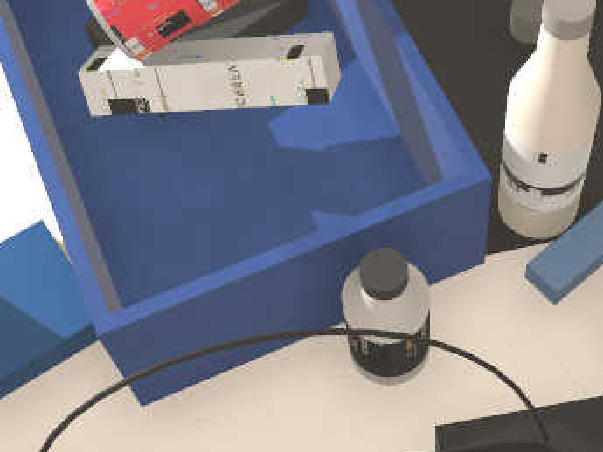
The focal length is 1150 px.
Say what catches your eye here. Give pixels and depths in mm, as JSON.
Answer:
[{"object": "bottle", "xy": [551, 119], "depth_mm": 704}]

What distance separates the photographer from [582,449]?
697mm

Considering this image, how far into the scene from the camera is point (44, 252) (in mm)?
838

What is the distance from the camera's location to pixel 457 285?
82.1 cm

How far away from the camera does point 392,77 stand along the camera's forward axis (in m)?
0.837

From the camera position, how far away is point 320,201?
86.3 centimetres

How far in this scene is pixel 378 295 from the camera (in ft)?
2.286

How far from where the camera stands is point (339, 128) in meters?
0.894
